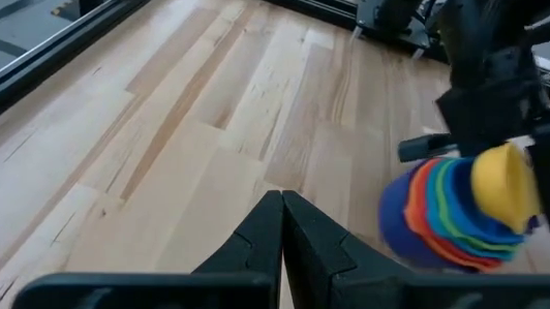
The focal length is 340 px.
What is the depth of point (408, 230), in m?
0.233
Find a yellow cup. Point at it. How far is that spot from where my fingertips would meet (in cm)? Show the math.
Where the fingertips would meet: at (284, 207), depth ≈ 11.0 cm
Yellow cup: at (501, 181), depth ≈ 20.0 cm
Ahead = object depth - fingertip depth = 20.0 - 11.0 = 9.0 cm
Right of the fingertips ≈ 14.0 cm
Down from the fingertips ≈ 0.1 cm
Straight-line distance = √(ahead² + right² + down²) = √(9.0² + 14.0² + 0.1²) = 16.6 cm
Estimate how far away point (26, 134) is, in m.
0.283
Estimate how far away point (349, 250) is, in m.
0.066
